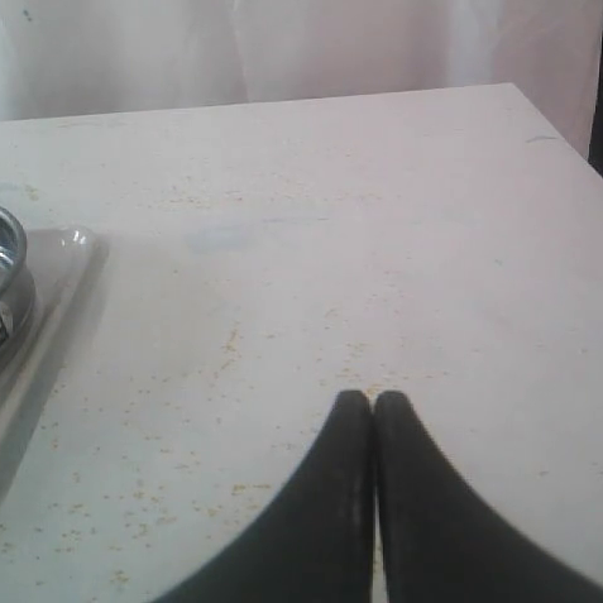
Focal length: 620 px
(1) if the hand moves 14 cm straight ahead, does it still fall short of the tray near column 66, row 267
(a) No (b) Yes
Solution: b
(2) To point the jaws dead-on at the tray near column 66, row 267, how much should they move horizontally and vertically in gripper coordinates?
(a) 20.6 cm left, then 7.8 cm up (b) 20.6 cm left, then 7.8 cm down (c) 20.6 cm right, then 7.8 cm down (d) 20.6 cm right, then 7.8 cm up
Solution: b
